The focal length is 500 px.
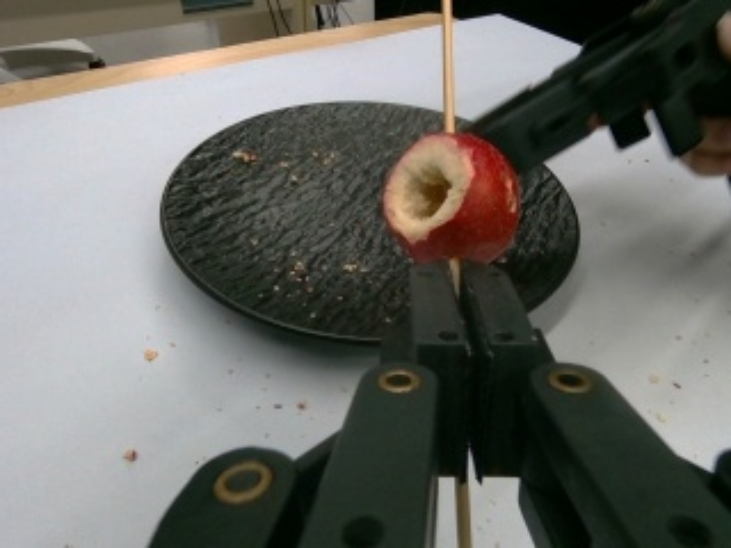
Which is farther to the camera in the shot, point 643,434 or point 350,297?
point 350,297

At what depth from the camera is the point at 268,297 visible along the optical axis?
0.202 metres

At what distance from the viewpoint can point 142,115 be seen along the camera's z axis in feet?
1.144

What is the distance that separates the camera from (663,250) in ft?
0.884

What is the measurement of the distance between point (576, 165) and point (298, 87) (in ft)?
0.722

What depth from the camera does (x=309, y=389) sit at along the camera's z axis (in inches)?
7.63

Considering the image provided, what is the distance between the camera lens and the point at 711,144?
20.9 cm

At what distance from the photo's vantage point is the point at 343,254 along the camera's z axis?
23.7 cm

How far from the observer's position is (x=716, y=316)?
0.231 meters

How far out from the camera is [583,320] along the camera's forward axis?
0.227 m

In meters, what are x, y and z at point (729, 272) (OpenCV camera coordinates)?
(0.200, -0.001, 0.255)

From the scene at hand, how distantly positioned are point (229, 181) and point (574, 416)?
238 millimetres

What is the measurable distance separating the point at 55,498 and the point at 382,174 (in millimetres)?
213

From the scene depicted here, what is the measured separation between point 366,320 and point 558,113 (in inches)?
4.50

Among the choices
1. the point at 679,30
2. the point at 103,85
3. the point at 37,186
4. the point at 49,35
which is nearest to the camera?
the point at 679,30

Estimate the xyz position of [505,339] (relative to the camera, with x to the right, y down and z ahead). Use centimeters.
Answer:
(2.3, 1.0, 7.8)

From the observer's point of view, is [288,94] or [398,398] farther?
[288,94]
